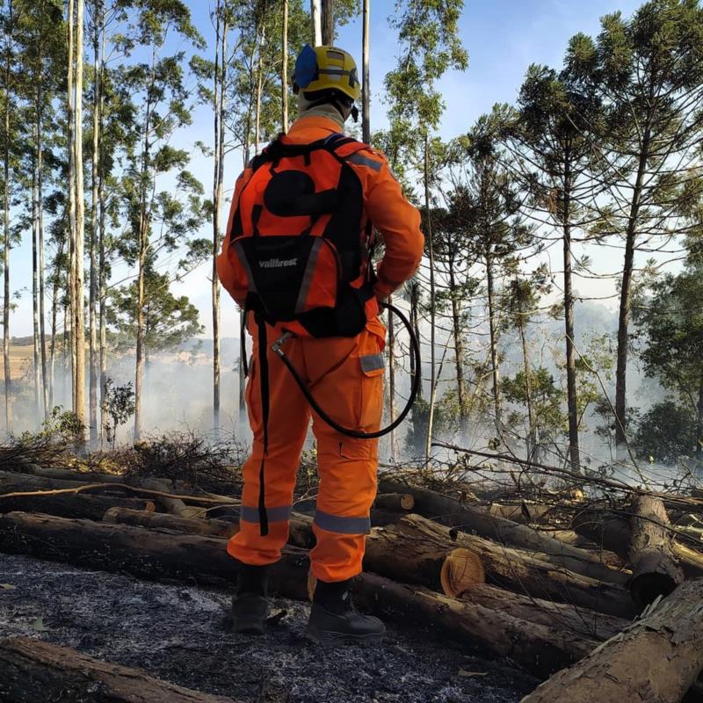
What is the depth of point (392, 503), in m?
4.00
